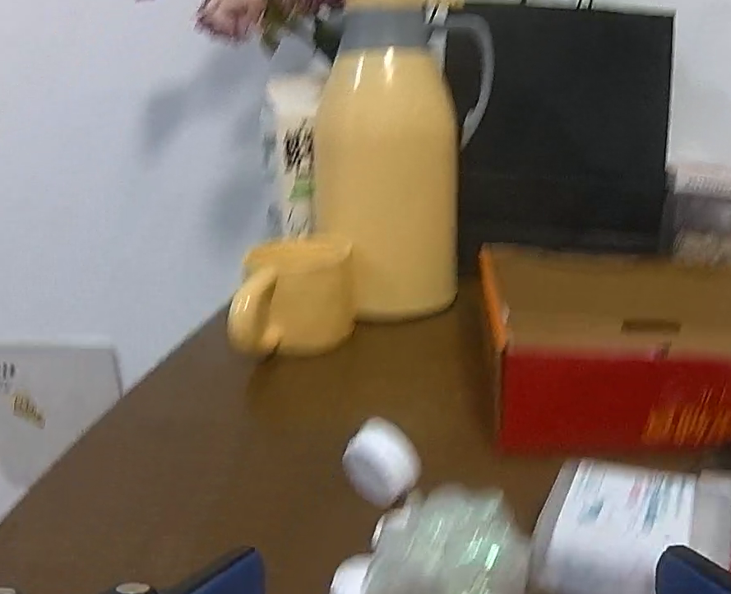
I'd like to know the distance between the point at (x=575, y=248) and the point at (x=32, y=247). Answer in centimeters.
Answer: 88.6 centimetres
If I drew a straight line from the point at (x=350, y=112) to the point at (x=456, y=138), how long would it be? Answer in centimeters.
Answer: 10.8 centimetres
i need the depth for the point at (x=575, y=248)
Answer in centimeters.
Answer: 66.5 centimetres
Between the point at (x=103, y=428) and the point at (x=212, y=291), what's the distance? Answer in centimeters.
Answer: 52.2 centimetres
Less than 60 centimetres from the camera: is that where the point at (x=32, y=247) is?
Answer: no
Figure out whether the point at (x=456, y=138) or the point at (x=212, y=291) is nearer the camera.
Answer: the point at (x=456, y=138)
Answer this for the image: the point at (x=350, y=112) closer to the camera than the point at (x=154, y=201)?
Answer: yes
